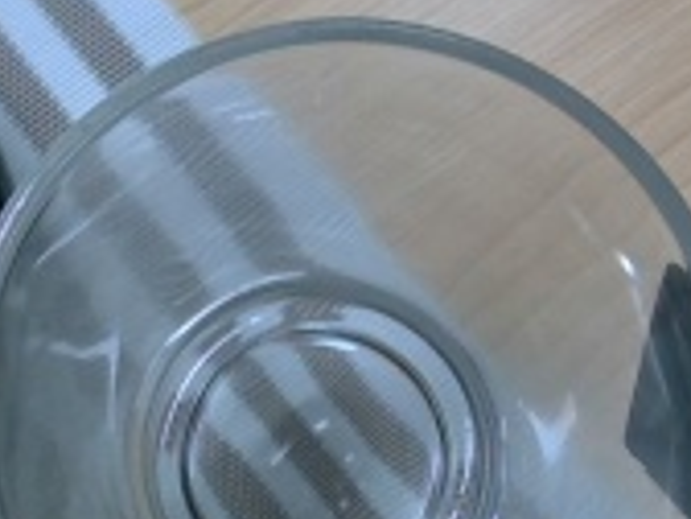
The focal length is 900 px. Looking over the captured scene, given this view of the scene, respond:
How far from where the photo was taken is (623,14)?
0.225 metres

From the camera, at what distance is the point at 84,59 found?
0.218 m

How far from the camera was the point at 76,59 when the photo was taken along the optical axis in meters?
0.218

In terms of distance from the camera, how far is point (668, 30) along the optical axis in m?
0.224
